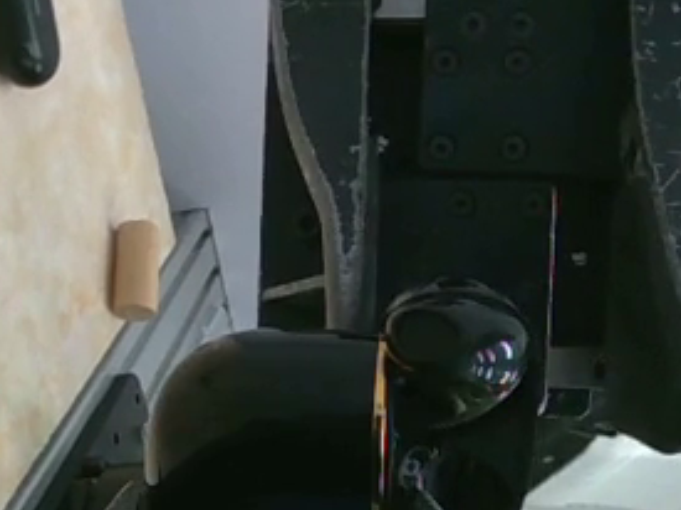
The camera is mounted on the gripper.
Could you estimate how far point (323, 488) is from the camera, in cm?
12.3cm
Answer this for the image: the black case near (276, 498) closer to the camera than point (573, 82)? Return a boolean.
true
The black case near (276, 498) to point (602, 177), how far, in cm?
12.1cm
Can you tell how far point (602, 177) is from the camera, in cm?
22.0cm
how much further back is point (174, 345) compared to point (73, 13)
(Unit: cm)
10.0cm
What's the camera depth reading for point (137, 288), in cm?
58.2cm
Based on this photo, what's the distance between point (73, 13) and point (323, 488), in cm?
49.0cm
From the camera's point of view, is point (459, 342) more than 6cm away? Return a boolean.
true
